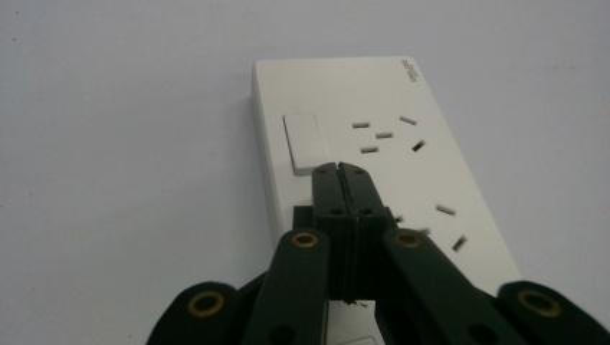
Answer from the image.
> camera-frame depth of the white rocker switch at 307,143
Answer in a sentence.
The camera is separated from the white rocker switch at 307,143 by 12.7 centimetres.
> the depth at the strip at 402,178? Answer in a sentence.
As far as I can tell, the strip at 402,178 is 12.7 centimetres from the camera.
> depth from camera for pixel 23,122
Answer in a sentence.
The range from the camera to pixel 23,122 is 14.0 centimetres.
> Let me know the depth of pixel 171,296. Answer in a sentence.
The z-distance from the camera to pixel 171,296 is 11.6 centimetres.
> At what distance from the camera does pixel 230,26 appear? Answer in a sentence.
Pixel 230,26 lies at roughly 19.0 centimetres from the camera.
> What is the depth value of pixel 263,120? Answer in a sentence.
The range from the camera to pixel 263,120 is 13.2 centimetres.
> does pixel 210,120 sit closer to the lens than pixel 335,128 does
No
